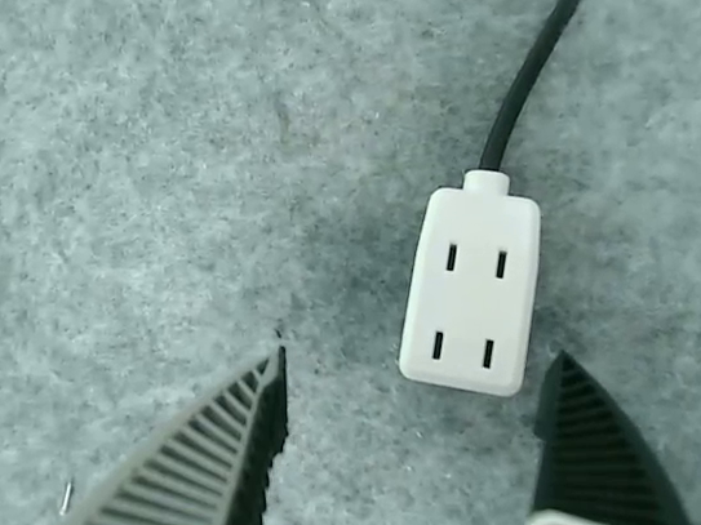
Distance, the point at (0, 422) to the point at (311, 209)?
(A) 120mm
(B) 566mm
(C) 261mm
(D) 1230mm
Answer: A
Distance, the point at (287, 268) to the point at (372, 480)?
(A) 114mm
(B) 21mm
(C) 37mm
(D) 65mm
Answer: D
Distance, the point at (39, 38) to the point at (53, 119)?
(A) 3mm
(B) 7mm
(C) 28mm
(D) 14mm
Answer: C
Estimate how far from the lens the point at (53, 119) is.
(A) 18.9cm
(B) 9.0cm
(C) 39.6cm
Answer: A
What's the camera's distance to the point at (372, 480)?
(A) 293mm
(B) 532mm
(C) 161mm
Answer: C
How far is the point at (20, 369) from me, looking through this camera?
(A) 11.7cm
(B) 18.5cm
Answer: B
